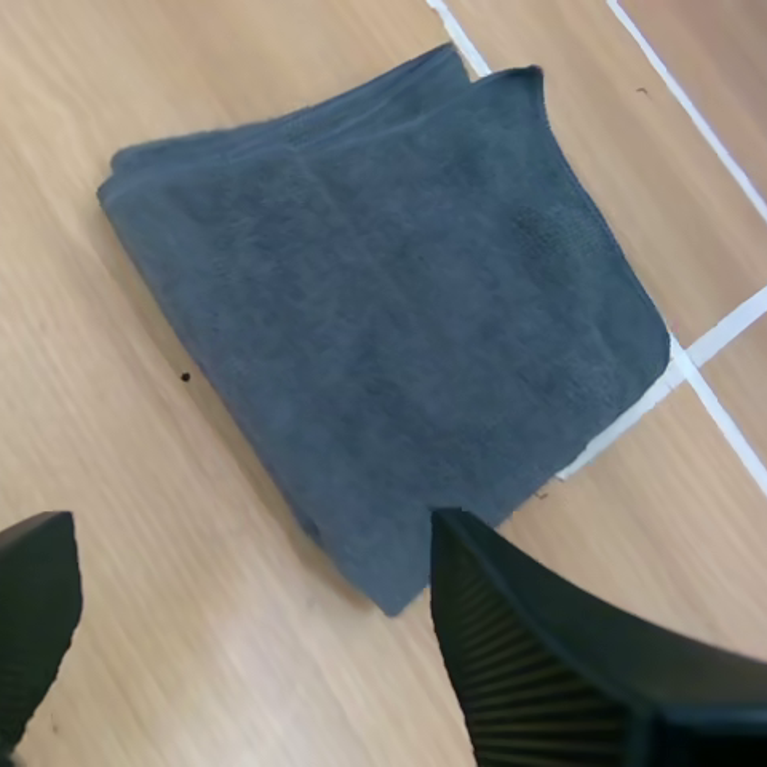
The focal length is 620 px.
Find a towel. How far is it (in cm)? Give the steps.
Position in the image: (384, 264)
Edges: (303, 110), (534, 491)
Apparent span = √((534 - 303)² + (491 - 110)²) = 446 px
Physical span ≈ 17.2 cm
Distance from the camera = focal length · physical span / apparent span = 620 · 17.2 / 446 = 23.9 cm
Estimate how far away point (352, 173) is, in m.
0.238
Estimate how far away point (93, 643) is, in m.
0.174
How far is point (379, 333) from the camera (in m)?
0.220
